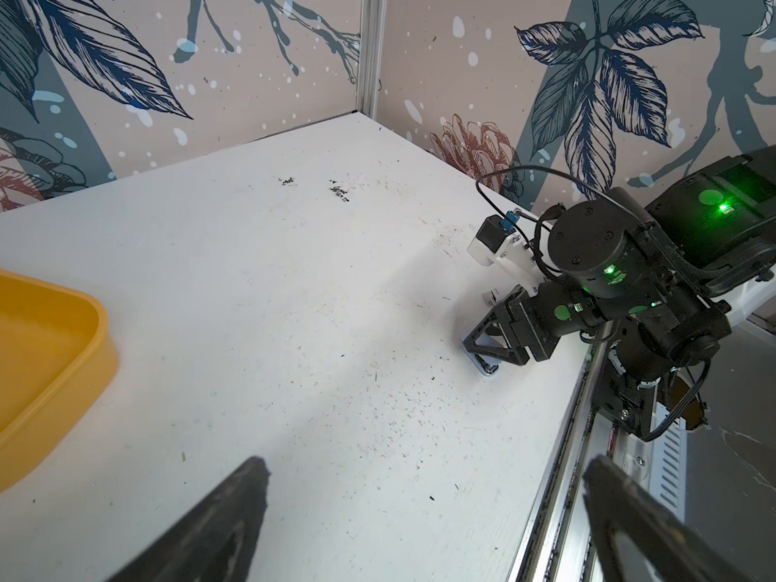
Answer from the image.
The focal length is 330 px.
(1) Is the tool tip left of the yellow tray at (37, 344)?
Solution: no
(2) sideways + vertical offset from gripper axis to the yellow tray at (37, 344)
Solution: 15.1 inches left, 4.3 inches down
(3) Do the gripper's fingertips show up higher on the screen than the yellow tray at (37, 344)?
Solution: no
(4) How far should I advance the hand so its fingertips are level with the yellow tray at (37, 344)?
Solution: 8.2 inches
